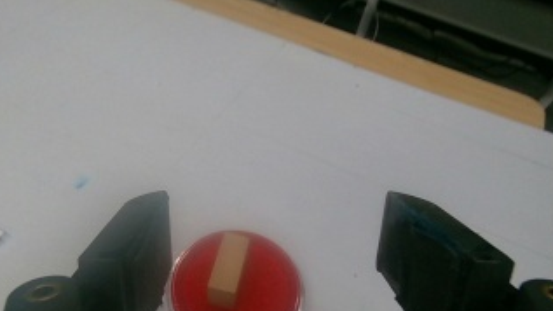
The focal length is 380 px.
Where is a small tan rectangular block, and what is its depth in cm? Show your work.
Position in the image: (224, 282)
Edges: (219, 304), (236, 234)
Size in the image = √((236 - 219)² + (304 - 234)²) = 72 px
Real size ≈ 3.9 cm
Distance from the camera = focal length × real size / size in the image = 380 × 3.9 / 72 = 20.6 cm
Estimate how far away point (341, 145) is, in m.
0.319
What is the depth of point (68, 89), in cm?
33.0
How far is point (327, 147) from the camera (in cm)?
31.6
